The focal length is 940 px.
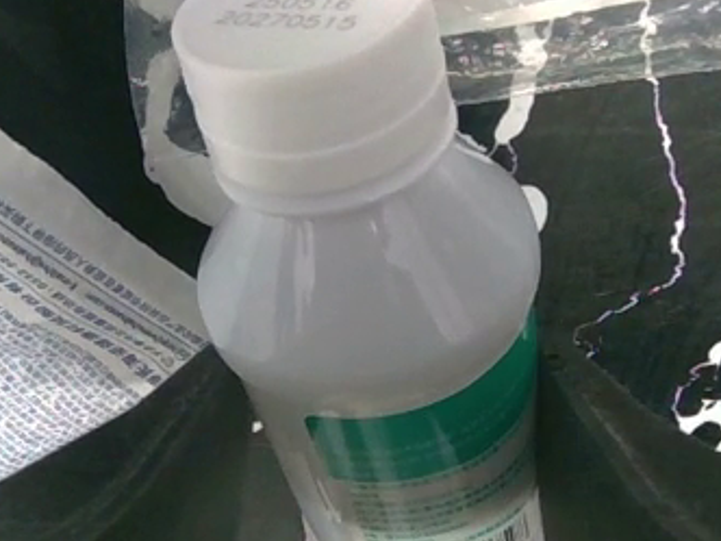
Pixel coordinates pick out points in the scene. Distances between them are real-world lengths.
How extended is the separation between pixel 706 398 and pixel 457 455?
92 millimetres

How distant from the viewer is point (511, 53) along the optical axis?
129 mm

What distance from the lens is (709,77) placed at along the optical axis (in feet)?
0.453

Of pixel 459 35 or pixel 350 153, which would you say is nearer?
pixel 350 153

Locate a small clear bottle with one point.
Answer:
[372, 292]

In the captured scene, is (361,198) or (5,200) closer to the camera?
(361,198)

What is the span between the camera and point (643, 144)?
14.6 centimetres

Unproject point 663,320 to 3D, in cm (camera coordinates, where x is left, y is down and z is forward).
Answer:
(-5.7, 0.9, 17.5)

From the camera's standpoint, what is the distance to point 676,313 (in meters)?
0.174

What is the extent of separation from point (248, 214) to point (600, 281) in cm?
8.2

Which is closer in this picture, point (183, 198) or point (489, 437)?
point (489, 437)

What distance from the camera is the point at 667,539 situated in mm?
72

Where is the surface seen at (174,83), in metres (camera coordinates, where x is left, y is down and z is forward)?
(0.026, -0.026, 0.132)

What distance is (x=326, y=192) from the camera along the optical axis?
0.321 feet

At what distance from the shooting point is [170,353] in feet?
0.476

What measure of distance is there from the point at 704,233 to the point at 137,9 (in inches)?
3.95

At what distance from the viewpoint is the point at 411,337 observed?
0.355ft
